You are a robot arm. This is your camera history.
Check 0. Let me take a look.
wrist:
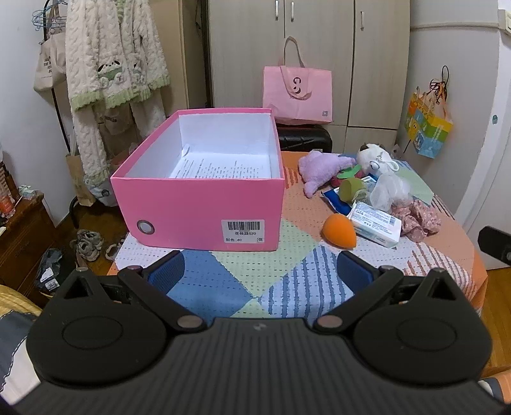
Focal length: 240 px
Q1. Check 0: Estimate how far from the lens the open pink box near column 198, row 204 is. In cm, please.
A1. 25.4

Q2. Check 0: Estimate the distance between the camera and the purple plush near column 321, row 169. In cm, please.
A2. 39.8

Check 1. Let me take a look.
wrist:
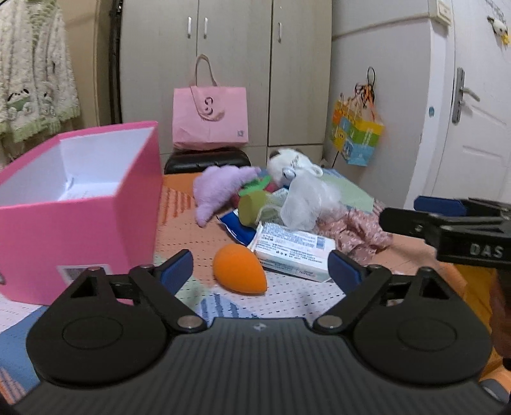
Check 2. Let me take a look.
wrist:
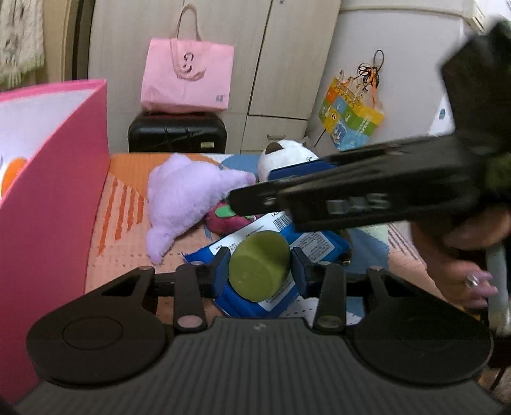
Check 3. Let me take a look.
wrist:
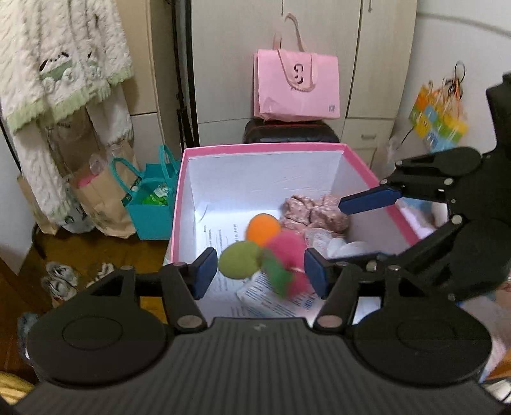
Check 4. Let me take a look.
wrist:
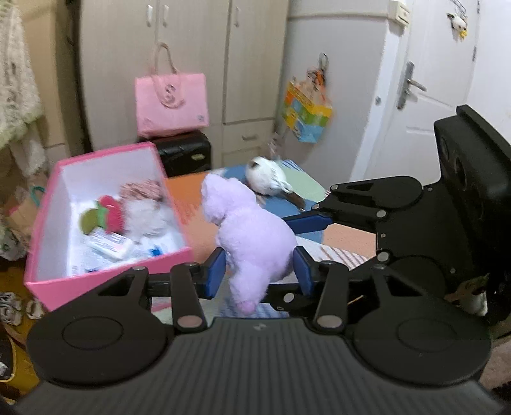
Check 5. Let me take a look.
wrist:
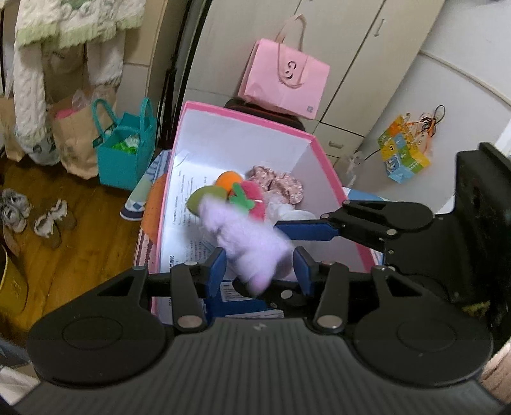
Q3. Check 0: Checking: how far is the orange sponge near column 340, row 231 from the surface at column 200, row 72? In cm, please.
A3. 128.8

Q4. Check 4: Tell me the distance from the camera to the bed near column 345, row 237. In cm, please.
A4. 42.3

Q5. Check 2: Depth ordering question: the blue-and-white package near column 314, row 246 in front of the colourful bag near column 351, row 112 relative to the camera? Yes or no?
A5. Yes.

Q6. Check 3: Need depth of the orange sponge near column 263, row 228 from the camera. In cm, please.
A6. 27.3

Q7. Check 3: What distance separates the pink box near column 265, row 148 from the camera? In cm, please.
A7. 27.5

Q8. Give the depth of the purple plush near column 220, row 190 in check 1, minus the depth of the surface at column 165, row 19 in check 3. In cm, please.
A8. -47.6

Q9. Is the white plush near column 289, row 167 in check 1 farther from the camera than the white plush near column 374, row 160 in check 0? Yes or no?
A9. No.

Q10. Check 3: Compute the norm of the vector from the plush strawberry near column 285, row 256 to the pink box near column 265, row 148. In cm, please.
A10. 12.8

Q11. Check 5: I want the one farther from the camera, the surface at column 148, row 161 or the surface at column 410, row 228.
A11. surface at column 148, row 161

